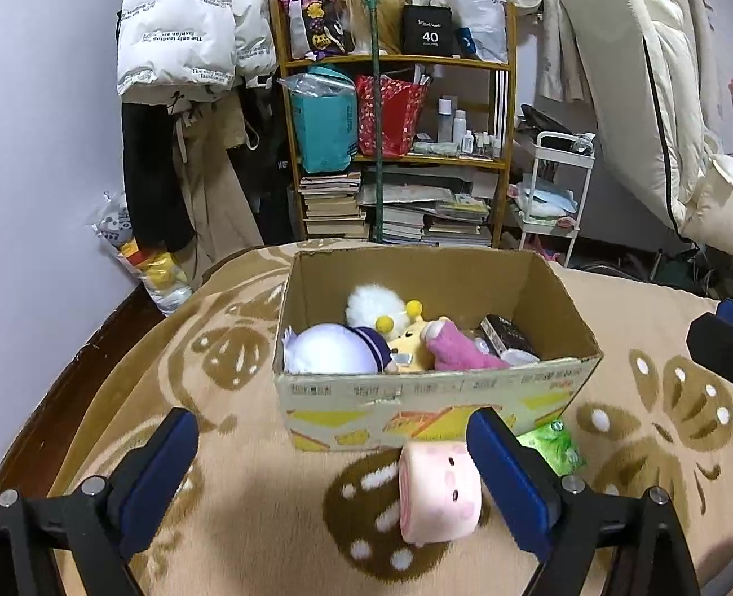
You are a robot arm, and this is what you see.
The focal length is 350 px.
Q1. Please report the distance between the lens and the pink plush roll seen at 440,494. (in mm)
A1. 203 millimeters from the camera.

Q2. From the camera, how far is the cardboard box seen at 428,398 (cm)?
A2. 22.5 centimeters.

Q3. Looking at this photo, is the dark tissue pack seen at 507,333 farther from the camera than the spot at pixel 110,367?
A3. No

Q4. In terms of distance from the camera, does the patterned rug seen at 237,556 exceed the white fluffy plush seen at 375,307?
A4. No

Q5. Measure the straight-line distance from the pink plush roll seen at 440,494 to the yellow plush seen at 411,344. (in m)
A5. That's roughly 0.142 meters.

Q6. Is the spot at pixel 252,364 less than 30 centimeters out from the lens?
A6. No

